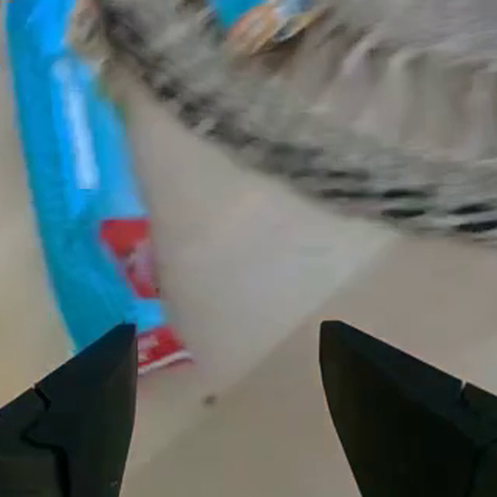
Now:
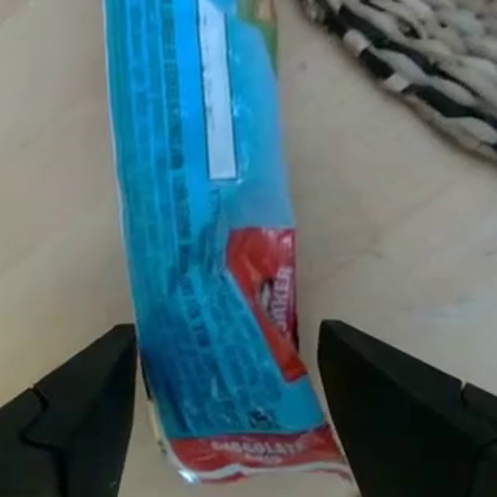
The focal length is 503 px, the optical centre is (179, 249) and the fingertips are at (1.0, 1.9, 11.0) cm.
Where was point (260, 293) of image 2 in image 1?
[125, 259]
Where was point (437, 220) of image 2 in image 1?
[240, 213]
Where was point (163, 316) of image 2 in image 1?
[64, 278]
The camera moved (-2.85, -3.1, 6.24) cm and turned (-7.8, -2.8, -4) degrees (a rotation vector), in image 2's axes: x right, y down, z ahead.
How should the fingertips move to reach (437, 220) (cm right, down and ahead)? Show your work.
In image 1: (240, 213)
Lens distortion: small
With the camera's turn undone = (240, 213) rotated by (7.8, 2.8, 4) degrees = (271, 148)
Parallax in x = 271 - 437 = -166 px
Pixels from centre = 271 - 179 = 92 px
Depth = (focal length · move right - pixels from centre · move ahead) / parallax = (503 · (-2.85) - 92 · 6.24) / (-166) = (-1433.55 - 574.08) / (-166) = -2007.63 / (-166) = 12.1 cm
Right of the camera = (x - centre x) · depth / focal length = (437 - 179) · 12.1 / 503 = 6.2 cm
Down from the camera = (y - centre y) · depth / focal length = (220 - 249) · 12.1 / 503 = -0.7 cm
From the fingertips = (right, down, depth) - fingertips = (6.2, -0.7, 12.1) - (1.0, 1.9, 11.0) = (5.2, -2.6, 1.1) cm
Between the fingers? no
